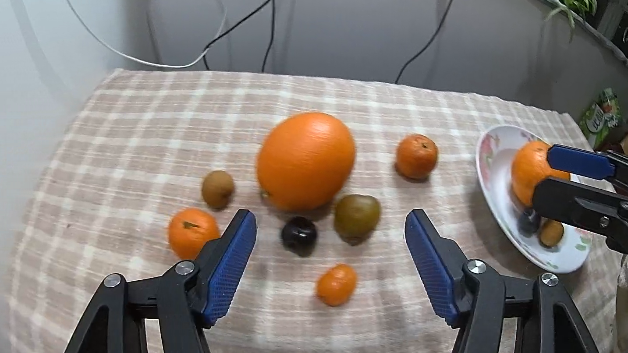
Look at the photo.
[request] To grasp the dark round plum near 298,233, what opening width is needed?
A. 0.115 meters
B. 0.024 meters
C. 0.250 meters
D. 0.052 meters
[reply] B.
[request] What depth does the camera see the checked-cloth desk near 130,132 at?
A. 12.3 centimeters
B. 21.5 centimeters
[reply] B.
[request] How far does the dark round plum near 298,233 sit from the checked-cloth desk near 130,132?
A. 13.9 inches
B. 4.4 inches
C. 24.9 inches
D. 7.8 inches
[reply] D.
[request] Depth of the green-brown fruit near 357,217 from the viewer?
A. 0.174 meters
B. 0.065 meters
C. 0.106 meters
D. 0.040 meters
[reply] A.
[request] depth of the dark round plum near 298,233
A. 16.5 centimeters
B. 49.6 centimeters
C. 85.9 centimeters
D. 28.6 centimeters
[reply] A.
